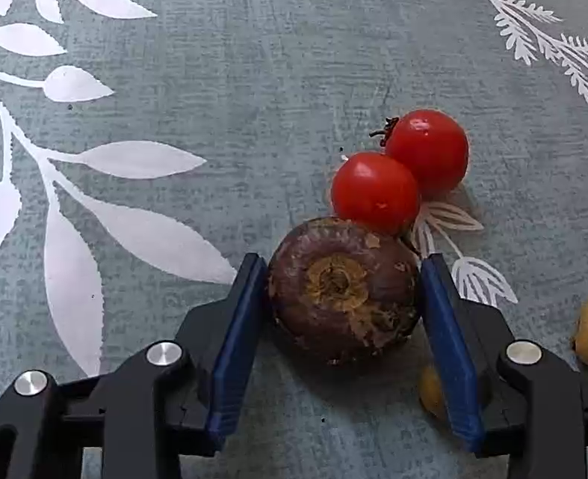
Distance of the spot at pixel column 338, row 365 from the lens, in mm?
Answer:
125
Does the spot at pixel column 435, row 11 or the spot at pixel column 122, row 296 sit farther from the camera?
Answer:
spot at pixel column 435, row 11
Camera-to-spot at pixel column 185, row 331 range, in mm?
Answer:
94
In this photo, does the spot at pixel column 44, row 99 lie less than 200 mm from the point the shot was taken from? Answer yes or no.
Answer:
yes
